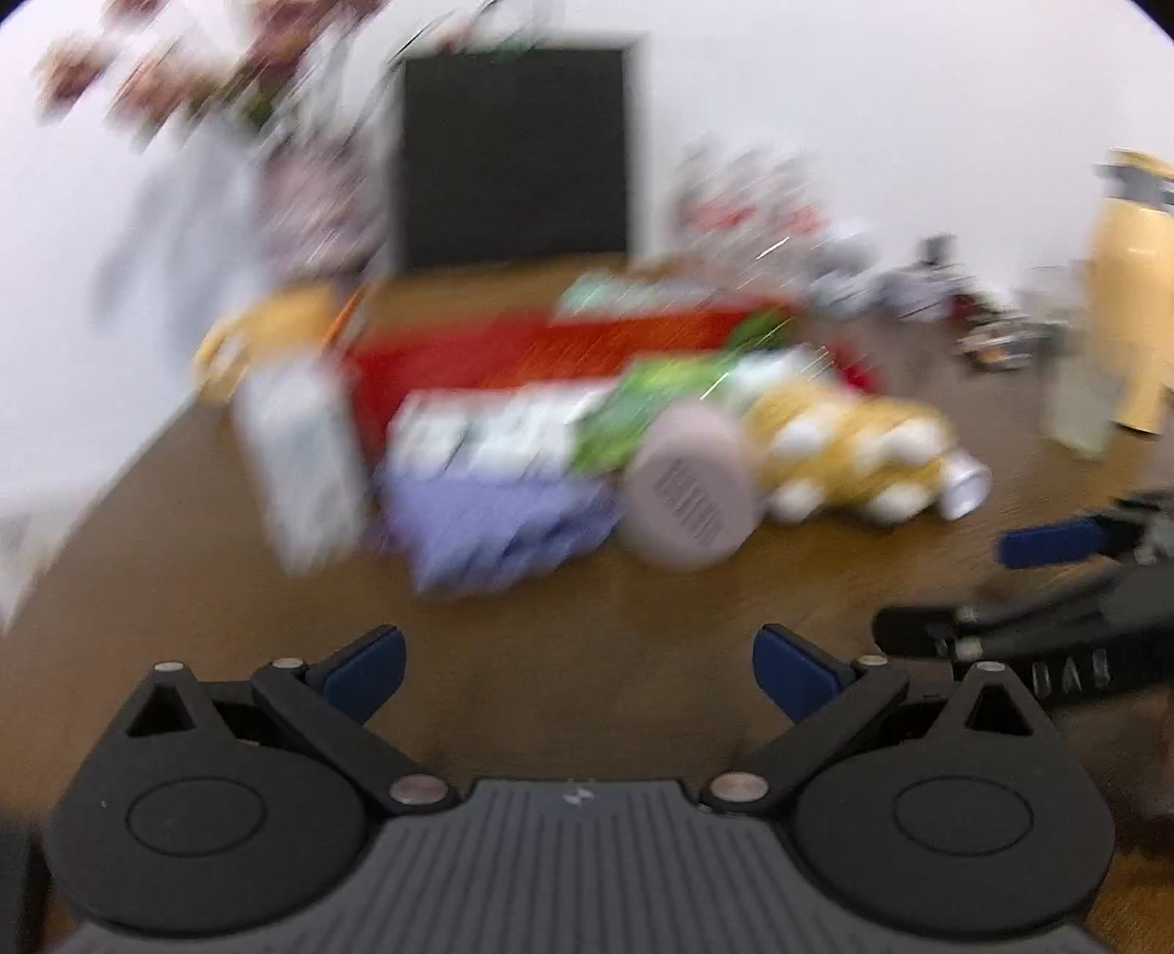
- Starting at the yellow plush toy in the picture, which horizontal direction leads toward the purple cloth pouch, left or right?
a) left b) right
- a) left
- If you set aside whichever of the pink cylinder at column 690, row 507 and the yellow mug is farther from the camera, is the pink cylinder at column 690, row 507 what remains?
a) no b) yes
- b) yes
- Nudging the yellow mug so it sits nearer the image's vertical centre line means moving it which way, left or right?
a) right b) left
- a) right
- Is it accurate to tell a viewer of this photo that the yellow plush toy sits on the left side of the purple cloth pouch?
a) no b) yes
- a) no
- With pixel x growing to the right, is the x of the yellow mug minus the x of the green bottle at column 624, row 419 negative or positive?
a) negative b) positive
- a) negative
